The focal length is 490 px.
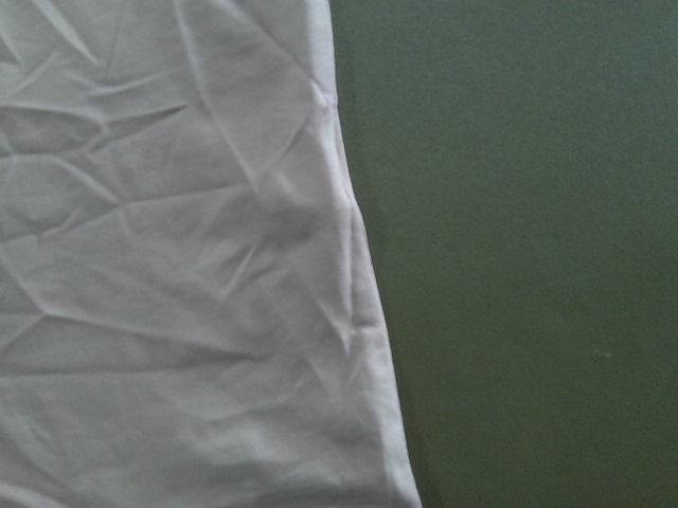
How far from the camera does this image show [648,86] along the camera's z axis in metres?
0.14

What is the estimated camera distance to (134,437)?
0.14 m

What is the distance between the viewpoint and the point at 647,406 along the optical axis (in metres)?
0.14

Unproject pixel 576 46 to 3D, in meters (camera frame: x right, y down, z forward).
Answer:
(0.069, -0.060, 0.143)

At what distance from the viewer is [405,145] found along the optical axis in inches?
5.64

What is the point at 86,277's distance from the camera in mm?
145

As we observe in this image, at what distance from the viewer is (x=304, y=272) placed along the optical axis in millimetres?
142

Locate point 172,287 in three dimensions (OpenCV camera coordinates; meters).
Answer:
(-0.049, 0.010, 0.144)

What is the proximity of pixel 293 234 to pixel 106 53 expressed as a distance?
7.8 centimetres

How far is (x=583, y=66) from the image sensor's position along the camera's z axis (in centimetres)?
14.2

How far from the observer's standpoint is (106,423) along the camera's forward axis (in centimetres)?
14.3

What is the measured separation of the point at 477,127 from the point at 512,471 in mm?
99

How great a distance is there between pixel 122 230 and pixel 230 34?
6.7cm

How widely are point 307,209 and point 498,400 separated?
0.254 feet

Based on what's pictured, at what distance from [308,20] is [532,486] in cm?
14.9

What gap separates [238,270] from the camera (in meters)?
0.14

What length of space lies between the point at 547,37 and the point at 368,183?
67 mm

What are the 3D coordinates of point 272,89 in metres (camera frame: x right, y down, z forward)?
(-0.020, -0.048, 0.145)
